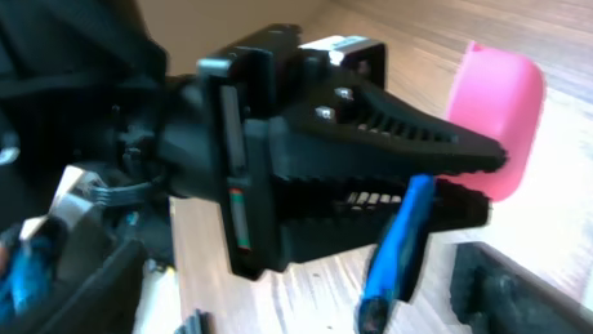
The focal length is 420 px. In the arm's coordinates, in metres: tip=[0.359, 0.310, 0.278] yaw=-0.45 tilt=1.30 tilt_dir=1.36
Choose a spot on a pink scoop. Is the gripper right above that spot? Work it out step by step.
Pink scoop: pixel (496, 93)
Spot straight below the gripper: (374, 298)
Error right in the image ≈ 0.044 m
Error up in the image ≈ 0.079 m
Image right, in the arm's axes = (cos(yaw), sin(yaw)) = (cos(-0.45), sin(-0.45)) = (0.900, -0.435)
Image up, in the arm's axes = (-sin(yaw), cos(yaw)) = (0.435, 0.900)
Move = error right · image right + error up · image up = 0.044 · (0.900, -0.435) + 0.079 · (0.435, 0.900) = (0.074, 0.052) m
Goal = tip + move = (0.359, 0.310) + (0.074, 0.052) = (0.433, 0.362) m
Length of the move = √(0.074² + 0.052²) = 0.090 m
Lined up (within 0.02 m)? 0.090 ≥ 0.02, so no
